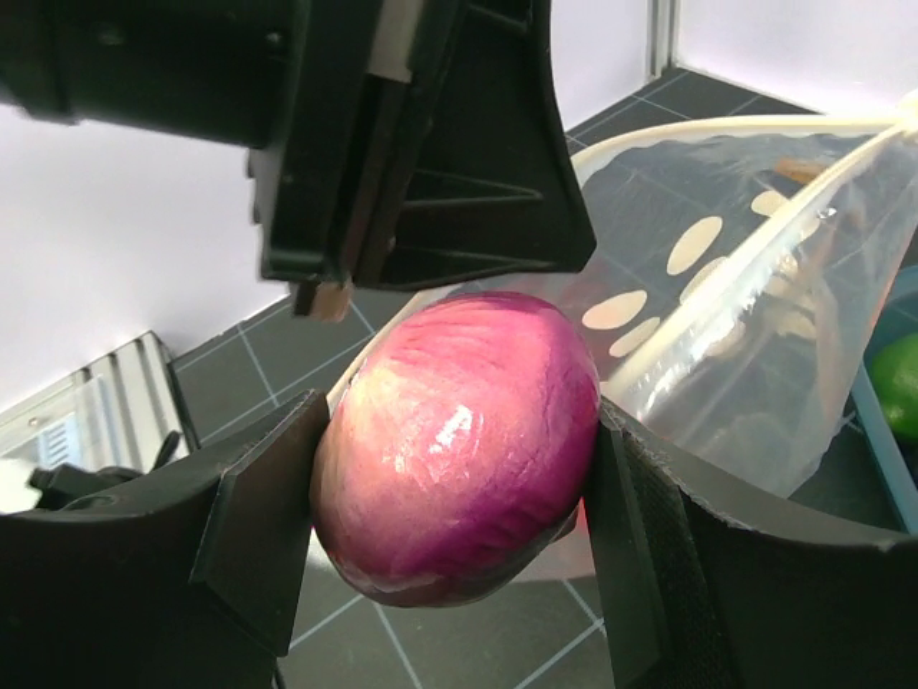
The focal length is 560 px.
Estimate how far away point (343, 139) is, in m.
0.09
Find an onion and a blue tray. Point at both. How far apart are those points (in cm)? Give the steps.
Onion: at (453, 455), depth ≈ 10.3 cm
Blue tray: at (894, 329), depth ≈ 35.6 cm
Offset in the image plane ≈ 28.0 cm
Depth offset = 35.6 − 10.3 = 25.3 cm
Straight-line distance = √(offset in the image plane² + depth offset²) = √(28.0² + 25.3²) = 37.7 cm
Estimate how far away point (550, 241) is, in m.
0.16
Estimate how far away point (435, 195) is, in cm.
12.8
